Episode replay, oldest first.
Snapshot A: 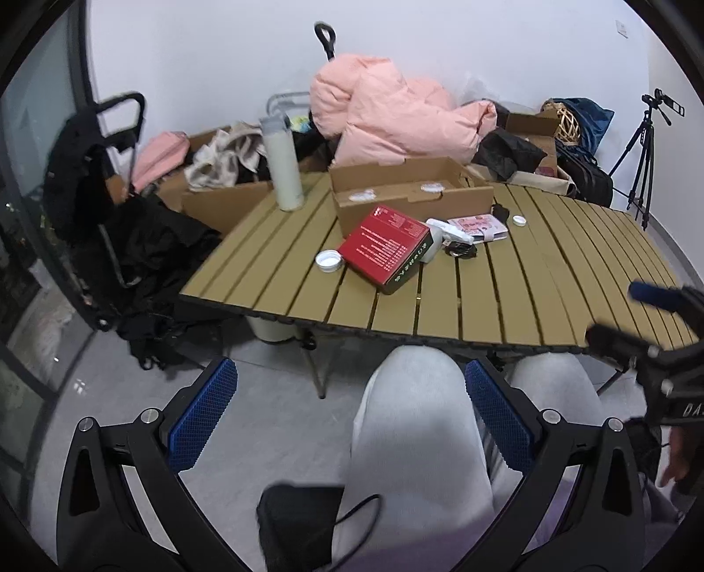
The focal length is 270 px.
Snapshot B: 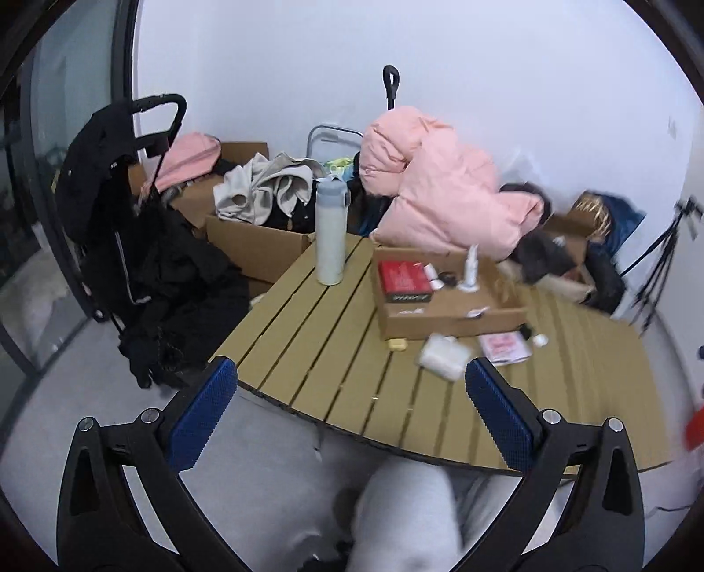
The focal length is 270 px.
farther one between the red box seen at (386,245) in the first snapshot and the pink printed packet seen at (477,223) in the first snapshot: The pink printed packet
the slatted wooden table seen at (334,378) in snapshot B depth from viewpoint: 41.5 centimeters
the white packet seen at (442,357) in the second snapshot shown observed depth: 41.4 centimeters
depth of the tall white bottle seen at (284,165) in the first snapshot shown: 51.4 centimeters
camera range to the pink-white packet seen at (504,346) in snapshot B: 45.6 centimeters
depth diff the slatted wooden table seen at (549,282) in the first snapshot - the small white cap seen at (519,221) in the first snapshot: -11.5 centimeters
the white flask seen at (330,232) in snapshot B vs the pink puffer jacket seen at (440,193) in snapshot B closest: The white flask
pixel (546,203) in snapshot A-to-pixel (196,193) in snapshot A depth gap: 23.8 centimeters
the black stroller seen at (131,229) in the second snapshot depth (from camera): 60.2 centimeters
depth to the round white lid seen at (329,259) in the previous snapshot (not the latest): 41.6 centimeters
